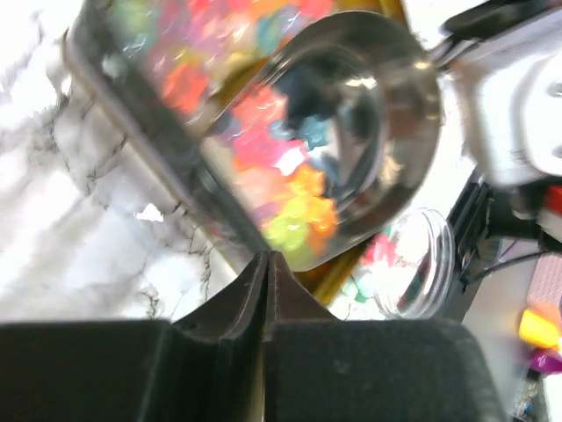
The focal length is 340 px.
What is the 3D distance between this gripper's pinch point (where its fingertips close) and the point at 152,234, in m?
0.066

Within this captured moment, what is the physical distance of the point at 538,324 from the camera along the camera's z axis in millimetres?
618

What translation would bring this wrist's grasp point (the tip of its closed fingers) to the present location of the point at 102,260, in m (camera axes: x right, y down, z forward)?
(-0.079, 0.003, 0.011)

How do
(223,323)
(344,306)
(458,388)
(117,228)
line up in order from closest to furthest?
(458,388), (223,323), (117,228), (344,306)

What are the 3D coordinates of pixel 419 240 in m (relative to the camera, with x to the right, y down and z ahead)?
(0.144, 0.027, 0.363)

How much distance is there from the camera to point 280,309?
8.4 centimetres

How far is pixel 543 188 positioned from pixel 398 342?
10.8 centimetres

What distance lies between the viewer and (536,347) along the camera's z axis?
0.651m

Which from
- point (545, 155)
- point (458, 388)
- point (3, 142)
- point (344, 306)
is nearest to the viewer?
point (458, 388)

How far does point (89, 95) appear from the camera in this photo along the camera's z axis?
15.0cm

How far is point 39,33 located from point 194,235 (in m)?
0.111

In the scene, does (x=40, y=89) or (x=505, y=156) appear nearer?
(x=505, y=156)

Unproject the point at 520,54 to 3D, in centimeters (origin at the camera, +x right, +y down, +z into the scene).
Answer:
(6.4, -4.3, 9.2)

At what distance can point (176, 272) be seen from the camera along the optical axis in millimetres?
186

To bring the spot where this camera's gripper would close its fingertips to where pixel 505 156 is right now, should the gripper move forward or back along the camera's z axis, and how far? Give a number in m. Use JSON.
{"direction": "back", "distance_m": 0.046}

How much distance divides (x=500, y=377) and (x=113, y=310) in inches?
25.74

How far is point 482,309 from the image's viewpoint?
49.8 cm

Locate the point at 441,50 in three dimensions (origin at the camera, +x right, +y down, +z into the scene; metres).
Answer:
(0.102, -0.107, 0.221)

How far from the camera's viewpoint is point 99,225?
0.158m

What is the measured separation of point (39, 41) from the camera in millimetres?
137

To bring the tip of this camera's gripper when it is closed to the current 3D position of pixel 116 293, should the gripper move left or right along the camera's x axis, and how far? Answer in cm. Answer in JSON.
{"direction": "left", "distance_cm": 7.5}

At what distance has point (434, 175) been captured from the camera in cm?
37.1

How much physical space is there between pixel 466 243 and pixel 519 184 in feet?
1.162

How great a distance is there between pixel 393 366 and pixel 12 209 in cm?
16.0

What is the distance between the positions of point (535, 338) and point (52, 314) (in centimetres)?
75.7

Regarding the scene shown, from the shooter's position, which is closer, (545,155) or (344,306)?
(545,155)

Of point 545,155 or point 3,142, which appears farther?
point 3,142
